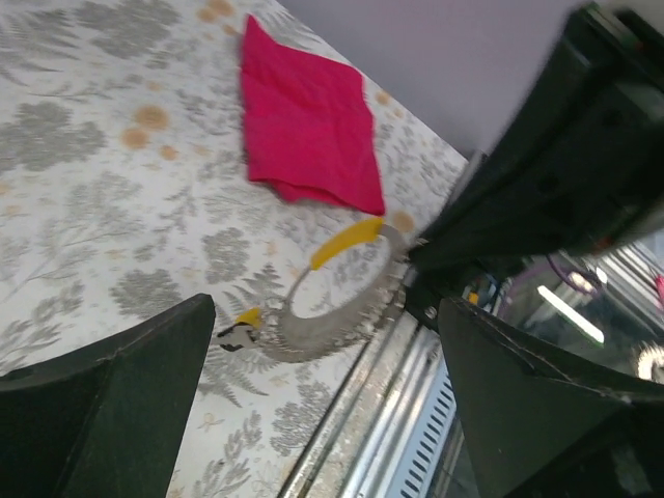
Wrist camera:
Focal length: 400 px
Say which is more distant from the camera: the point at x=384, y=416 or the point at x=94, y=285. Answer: That's the point at x=384, y=416.
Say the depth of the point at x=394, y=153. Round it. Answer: 65 cm, roughly.
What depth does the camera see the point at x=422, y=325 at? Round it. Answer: Roughly 51 cm from the viewpoint.
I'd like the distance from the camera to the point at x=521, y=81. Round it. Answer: Close to 66 cm.
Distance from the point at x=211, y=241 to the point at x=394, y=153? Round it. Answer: Best guess: 35 cm.
